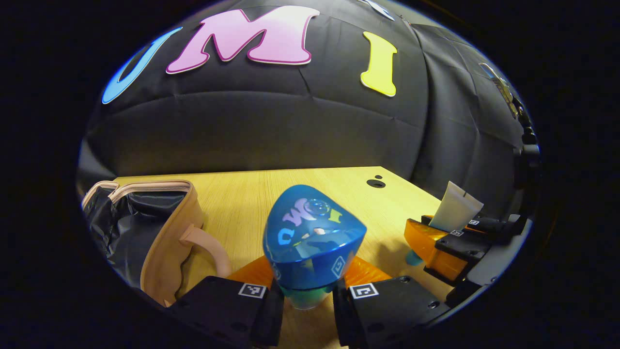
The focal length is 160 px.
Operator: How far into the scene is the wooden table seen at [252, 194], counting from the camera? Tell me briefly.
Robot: Roughly 12.5 inches.
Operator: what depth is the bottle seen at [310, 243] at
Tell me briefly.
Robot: I'd estimate 2.5 inches.
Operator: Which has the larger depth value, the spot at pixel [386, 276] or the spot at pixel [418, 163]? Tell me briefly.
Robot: It's the spot at pixel [418, 163].
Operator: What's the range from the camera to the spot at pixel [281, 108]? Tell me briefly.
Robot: 13.0 inches, roughly.
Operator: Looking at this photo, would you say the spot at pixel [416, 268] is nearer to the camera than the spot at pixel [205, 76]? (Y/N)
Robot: Y
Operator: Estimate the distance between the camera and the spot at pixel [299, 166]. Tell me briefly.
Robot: The depth is 18.2 inches.
